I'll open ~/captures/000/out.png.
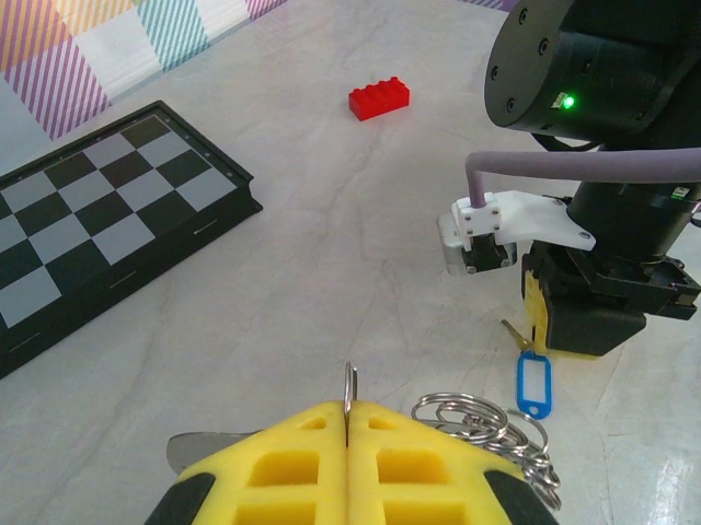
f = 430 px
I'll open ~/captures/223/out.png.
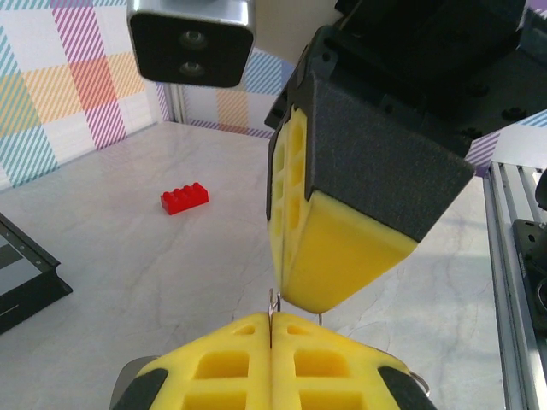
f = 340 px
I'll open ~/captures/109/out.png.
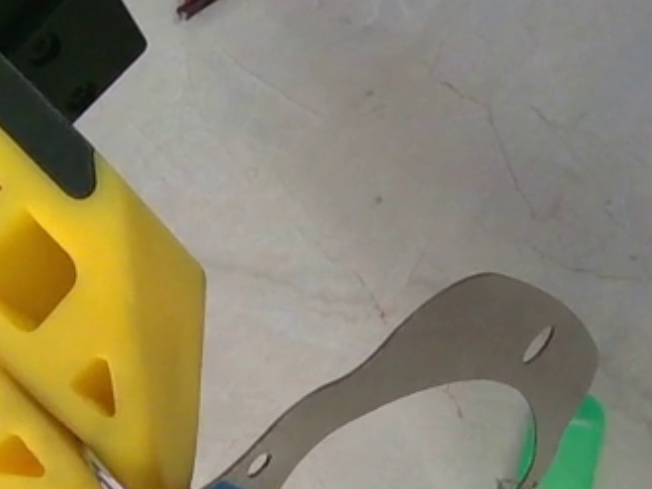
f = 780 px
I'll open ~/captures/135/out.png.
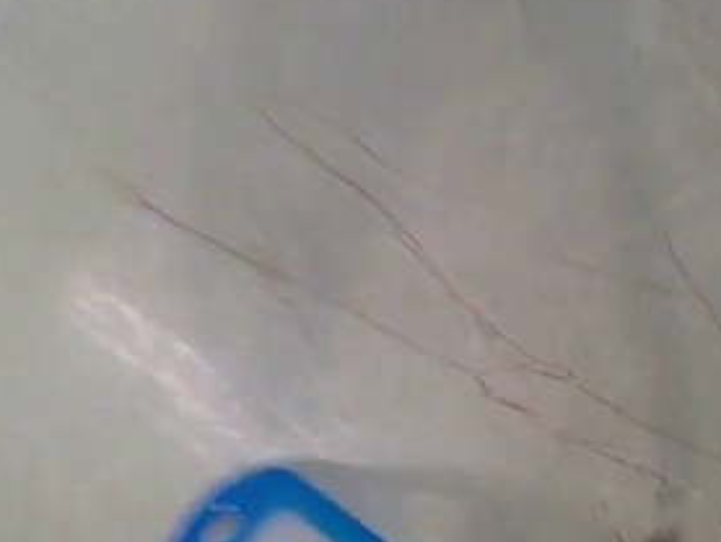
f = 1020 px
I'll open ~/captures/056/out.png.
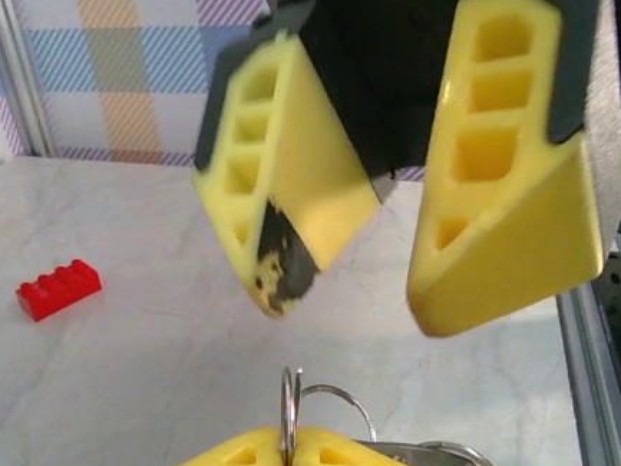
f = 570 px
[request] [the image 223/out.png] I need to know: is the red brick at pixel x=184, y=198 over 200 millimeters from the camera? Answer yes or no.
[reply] Yes
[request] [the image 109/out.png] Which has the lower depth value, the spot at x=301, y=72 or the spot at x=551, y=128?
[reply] The spot at x=551, y=128
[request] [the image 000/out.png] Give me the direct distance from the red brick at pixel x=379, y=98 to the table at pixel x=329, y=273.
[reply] 232 millimeters
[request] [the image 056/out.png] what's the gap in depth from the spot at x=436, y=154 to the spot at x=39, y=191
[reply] 588 millimeters
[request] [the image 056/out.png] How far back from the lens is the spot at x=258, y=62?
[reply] 136 millimeters
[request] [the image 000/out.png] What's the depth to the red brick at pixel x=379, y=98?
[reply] 482 millimeters
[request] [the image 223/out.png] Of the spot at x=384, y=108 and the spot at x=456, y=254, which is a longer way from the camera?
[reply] The spot at x=456, y=254
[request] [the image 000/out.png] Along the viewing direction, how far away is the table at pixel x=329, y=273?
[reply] 366 millimeters
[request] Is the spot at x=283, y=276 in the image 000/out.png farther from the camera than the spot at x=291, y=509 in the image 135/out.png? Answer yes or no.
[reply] Yes
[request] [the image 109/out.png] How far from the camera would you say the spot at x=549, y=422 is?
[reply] 263 millimeters
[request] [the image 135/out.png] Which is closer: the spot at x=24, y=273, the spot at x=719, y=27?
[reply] The spot at x=719, y=27
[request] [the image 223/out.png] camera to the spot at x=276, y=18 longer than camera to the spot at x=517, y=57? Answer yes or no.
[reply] Yes
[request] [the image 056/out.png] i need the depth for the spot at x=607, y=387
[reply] 373 millimeters
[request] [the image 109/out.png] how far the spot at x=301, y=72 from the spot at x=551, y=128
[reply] 124 millimeters
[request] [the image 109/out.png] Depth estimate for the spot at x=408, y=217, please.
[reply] 329 millimeters
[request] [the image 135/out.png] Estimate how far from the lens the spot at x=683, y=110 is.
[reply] 110 millimeters
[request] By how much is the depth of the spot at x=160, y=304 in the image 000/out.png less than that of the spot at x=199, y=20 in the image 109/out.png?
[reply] 80 millimeters
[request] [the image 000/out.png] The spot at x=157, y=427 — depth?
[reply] 298 millimeters
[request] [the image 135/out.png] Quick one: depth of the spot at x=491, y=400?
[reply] 119 millimeters
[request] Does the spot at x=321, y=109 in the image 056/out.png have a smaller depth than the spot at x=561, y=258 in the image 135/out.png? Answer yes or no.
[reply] No
